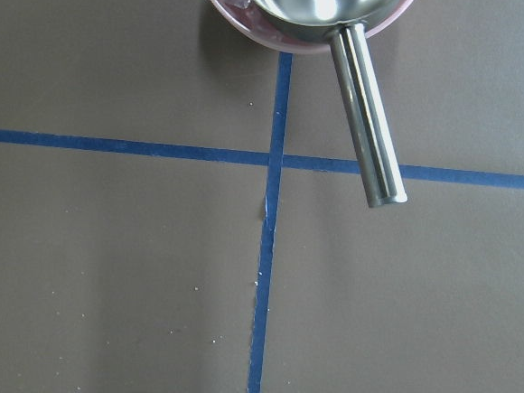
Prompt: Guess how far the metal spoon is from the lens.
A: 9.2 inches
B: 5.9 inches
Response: A

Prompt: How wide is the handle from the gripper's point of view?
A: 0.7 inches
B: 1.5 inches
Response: A

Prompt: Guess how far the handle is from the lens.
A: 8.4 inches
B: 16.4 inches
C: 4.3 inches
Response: A

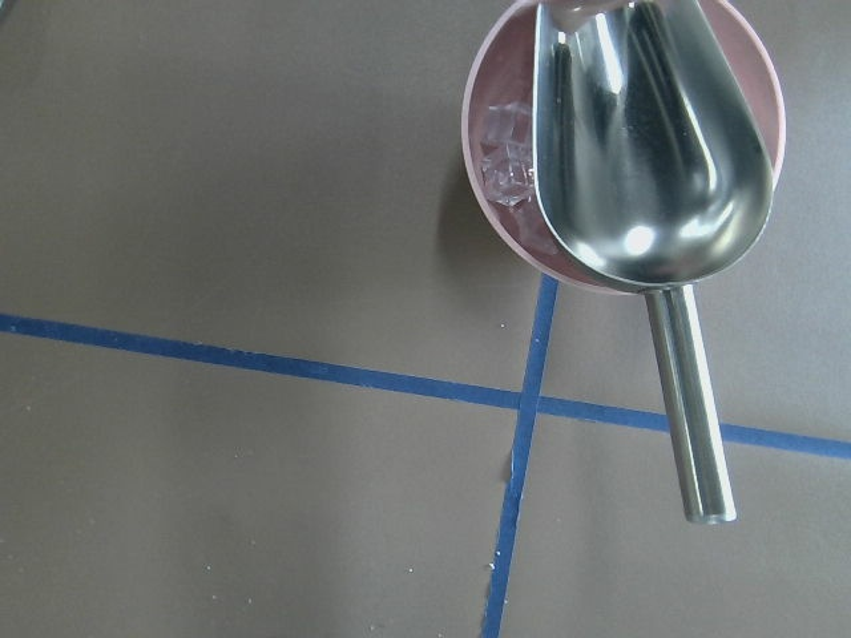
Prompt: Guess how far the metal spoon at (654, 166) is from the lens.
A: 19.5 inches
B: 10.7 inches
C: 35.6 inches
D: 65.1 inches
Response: B

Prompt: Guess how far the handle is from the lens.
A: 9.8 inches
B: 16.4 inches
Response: A

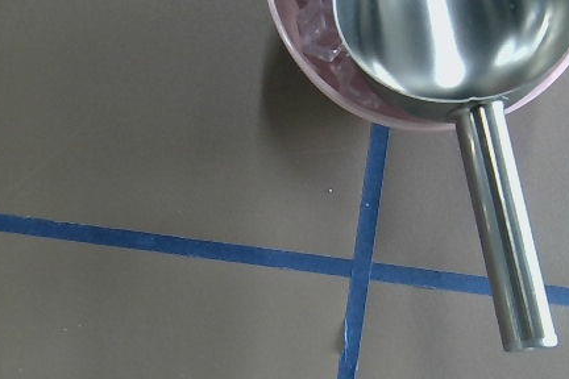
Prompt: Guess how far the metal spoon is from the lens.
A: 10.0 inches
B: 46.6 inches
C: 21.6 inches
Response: A

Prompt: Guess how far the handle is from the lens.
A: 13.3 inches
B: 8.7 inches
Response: B

